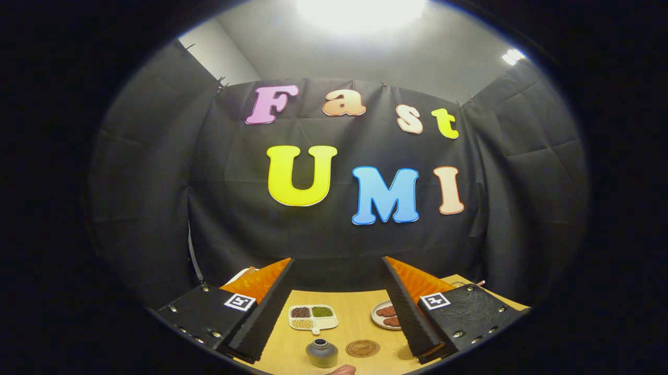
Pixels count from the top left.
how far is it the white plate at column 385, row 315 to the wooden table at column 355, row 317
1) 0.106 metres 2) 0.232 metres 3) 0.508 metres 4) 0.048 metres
1
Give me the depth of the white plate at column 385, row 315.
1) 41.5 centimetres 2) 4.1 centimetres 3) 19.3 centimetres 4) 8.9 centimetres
1
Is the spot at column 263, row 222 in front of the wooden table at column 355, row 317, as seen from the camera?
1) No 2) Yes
1
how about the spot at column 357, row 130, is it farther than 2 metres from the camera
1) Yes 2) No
2
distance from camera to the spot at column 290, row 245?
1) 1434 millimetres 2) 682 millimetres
2
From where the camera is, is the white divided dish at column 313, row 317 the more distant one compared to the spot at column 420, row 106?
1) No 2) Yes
1
